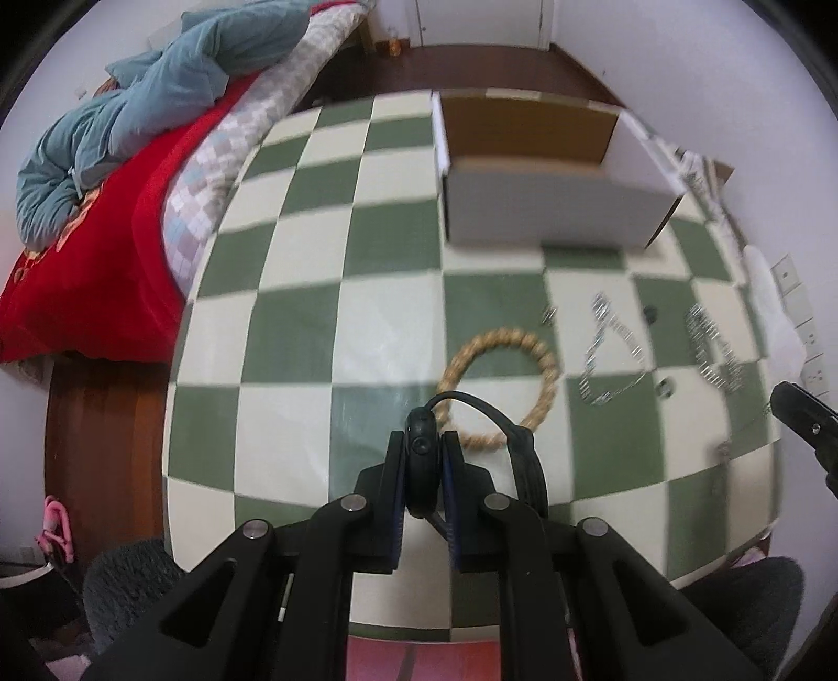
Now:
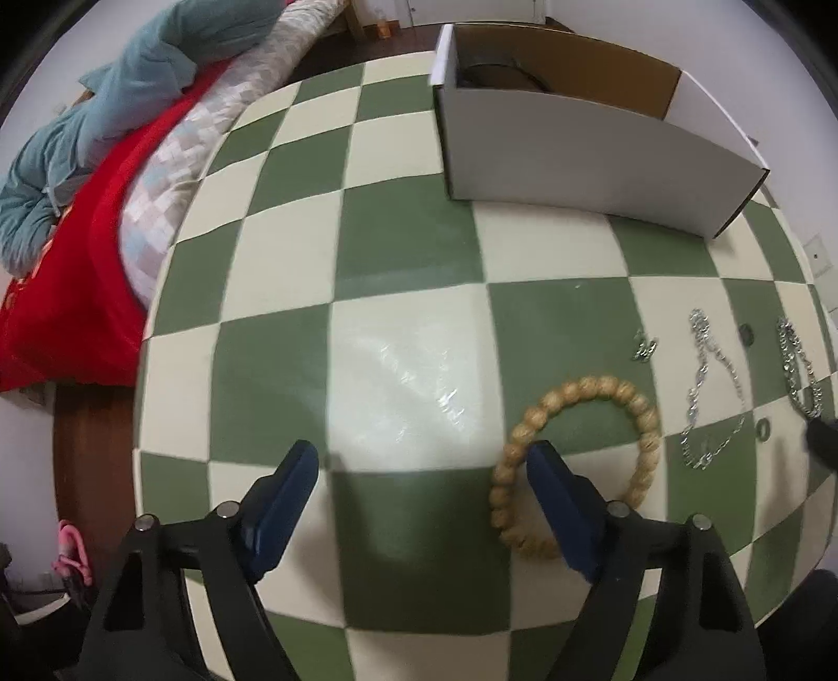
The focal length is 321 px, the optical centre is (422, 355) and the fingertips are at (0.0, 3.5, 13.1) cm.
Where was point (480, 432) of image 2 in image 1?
[429, 362]
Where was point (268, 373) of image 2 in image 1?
[292, 325]
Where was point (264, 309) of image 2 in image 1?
[291, 283]
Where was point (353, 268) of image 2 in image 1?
[357, 259]
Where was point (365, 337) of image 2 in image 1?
[361, 303]
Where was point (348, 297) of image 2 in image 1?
[351, 277]
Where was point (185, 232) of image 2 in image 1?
[225, 225]
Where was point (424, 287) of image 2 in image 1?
[402, 272]
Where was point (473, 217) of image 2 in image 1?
[439, 229]
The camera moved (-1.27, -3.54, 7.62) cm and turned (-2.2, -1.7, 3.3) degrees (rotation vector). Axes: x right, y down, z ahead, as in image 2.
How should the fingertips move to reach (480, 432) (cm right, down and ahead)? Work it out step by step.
Same point in image 1: (429, 362)
Lens distortion: small
With the camera's turn undone = (429, 362) rotated by (2.2, 1.7, -3.3) degrees = (439, 349)
Parallax in y = 349 - 432 = -83 px
Pixels from centre = 349 - 355 = -6 px
Depth = (focal length × move down - pixels from centre × move ahead) / parallax = (321 × (-3.54) - (-6) × 7.62) / (-83) = (-1136.34 - (-45.72)) / (-83) = -1090.62 / (-83) = 13.1 cm
Right of the camera = (x - centre x) × depth / focal length = (480 - 422) × 13.1 / 321 = 2.4 cm
Down from the camera = (y - centre y) × depth / focal length = (432 - 355) × 13.1 / 321 = 3.1 cm
From the fingertips = (right, down, depth) - fingertips = (2.4, 3.1, 13.1) - (0.0, 3.5, 13.1) = (2.4, -0.4, 0.0) cm
Would the fingertips close on that exact spot? maybe
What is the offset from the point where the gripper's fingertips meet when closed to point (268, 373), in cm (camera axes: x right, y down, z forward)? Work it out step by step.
Same point in image 1: (292, 325)
Lens distortion: too large to triangulate
Depth ≈ 14.7 cm
Right of the camera ≈ -7.7 cm
Down from the camera ≈ 0.9 cm
From the fingertips = (right, down, depth) - fingertips = (-7.7, 0.9, 14.7) - (0.0, 3.5, 13.1) = (-7.7, -2.6, 1.6) cm
Would the fingertips close on that exact spot? no
